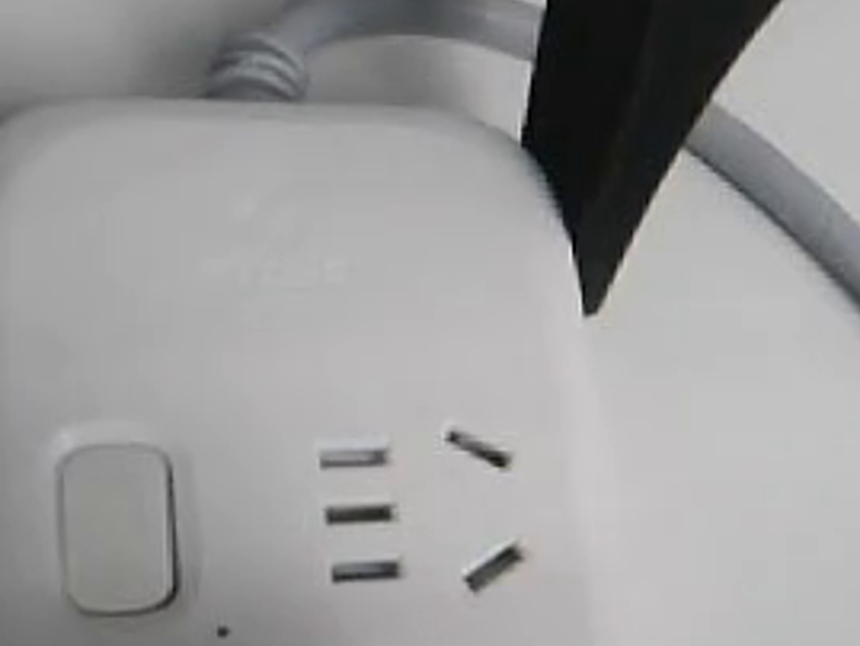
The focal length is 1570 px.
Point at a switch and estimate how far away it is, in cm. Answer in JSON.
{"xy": [119, 532], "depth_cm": 15.9}
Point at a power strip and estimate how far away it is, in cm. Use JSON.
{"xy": [266, 372], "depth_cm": 16.9}
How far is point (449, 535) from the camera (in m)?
0.168
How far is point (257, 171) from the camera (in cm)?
17.6
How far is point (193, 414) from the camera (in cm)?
16.5
